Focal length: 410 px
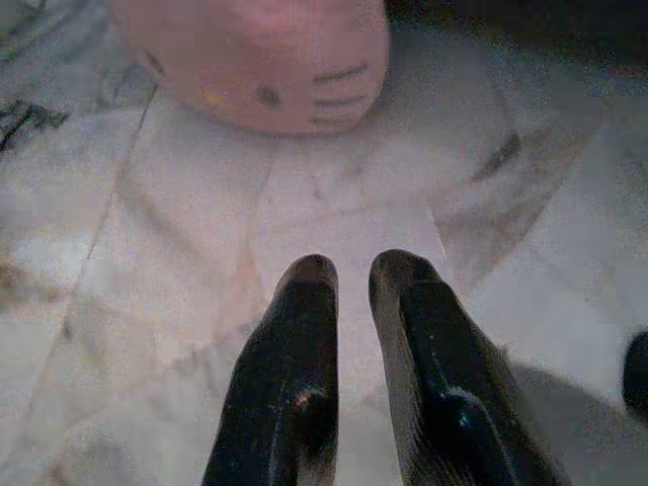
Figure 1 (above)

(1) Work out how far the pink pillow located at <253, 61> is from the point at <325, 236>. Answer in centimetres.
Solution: 28.1 cm
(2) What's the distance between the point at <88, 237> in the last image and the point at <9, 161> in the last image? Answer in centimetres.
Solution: 26.2 cm
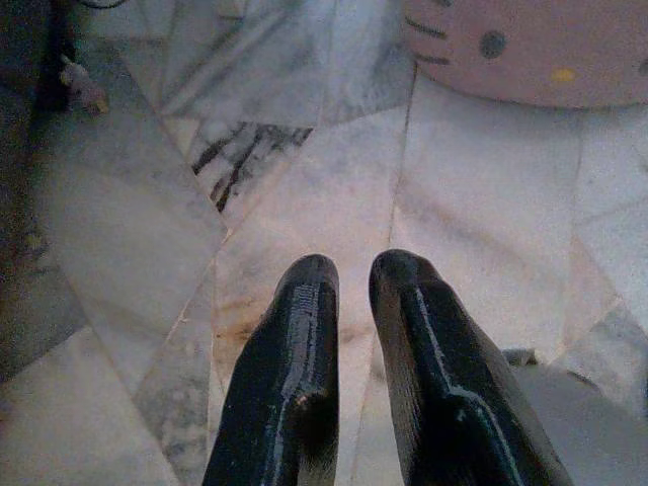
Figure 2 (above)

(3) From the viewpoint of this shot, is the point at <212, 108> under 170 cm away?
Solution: yep
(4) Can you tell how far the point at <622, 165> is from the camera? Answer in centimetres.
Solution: 62.2 cm
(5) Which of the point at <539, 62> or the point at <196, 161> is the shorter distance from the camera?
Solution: the point at <539, 62>
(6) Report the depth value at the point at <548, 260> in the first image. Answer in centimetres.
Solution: 60.3 cm
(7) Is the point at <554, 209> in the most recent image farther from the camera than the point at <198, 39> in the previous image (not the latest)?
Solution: yep
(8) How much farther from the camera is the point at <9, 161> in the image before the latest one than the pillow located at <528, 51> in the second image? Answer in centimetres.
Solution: 30.1 cm
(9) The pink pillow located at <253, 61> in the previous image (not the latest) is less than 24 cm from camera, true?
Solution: nope
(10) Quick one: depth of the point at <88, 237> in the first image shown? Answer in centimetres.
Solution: 73.9 cm
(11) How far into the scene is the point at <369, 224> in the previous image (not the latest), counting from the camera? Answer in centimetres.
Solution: 65.0 cm
